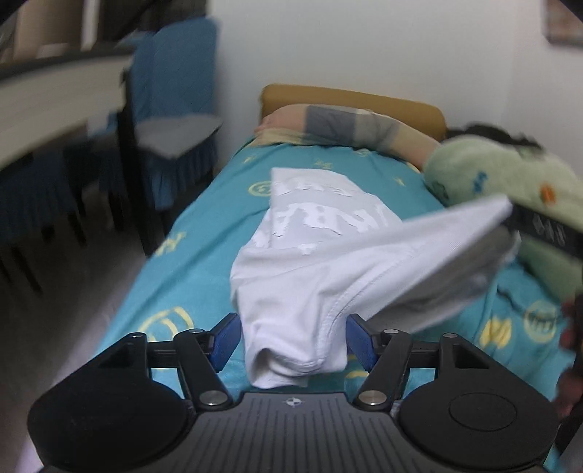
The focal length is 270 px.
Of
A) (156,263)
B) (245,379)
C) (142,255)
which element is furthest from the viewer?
(142,255)

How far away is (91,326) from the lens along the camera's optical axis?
0.669 m

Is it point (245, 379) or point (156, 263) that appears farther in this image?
point (156, 263)

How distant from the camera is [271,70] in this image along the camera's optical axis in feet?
3.516

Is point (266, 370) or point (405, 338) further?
point (266, 370)

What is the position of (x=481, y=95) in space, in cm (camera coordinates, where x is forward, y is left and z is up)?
(95.7, -95.7, 81.4)

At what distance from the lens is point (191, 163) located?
985 millimetres

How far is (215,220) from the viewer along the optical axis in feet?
1.360

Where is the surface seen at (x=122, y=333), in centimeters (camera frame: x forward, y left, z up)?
(23.4, 18.0, -8.2)

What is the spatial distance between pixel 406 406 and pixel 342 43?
136.2 cm

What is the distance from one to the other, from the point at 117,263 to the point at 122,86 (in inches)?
26.17

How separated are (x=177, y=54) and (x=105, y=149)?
0.570 m

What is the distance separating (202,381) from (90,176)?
130.5 centimetres

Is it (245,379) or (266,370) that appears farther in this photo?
(245,379)

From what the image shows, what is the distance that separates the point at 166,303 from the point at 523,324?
0.462 meters

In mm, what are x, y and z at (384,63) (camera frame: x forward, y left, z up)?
(983, -417, 887)

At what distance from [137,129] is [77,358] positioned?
0.830m

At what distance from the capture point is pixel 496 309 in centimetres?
28.2

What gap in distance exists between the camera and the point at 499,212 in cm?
14.9

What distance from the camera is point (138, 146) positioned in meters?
0.717

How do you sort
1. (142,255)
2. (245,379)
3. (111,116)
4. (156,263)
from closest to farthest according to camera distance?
1. (245,379)
2. (156,263)
3. (142,255)
4. (111,116)

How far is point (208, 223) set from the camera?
0.408 m

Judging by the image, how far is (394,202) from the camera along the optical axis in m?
0.510
